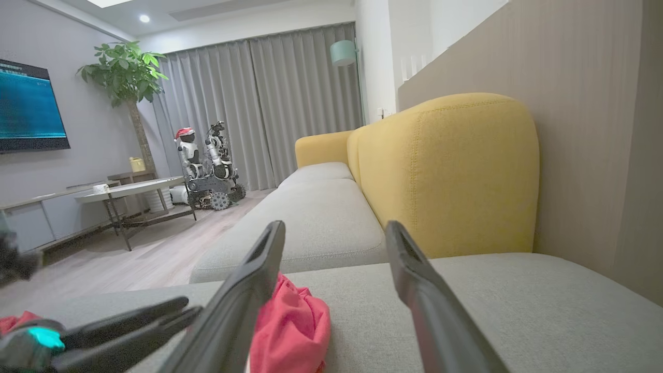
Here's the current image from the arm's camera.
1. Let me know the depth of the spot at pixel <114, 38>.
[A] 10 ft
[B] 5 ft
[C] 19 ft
[A] 10 ft
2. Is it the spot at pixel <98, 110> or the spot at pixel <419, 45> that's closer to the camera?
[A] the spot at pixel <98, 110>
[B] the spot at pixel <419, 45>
[B] the spot at pixel <419, 45>
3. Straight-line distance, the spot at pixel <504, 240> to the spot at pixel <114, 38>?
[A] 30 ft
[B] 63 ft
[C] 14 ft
[C] 14 ft
